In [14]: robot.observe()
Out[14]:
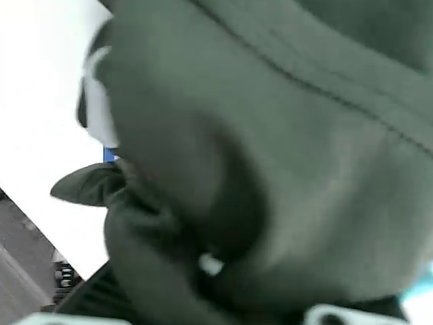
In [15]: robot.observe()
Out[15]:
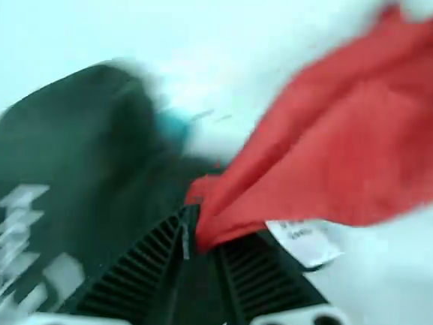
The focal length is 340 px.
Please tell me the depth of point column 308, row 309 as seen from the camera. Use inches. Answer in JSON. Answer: {"result_in": 3.2}
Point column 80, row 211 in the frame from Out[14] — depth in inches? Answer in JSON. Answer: {"result_in": 9.5}
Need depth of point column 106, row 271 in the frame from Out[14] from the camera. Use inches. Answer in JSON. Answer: {"result_in": 4.1}
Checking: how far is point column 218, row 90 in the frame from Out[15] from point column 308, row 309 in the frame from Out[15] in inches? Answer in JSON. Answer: {"result_in": 7.5}
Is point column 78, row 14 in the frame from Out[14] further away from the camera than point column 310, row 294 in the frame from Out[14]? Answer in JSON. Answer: {"result": true}
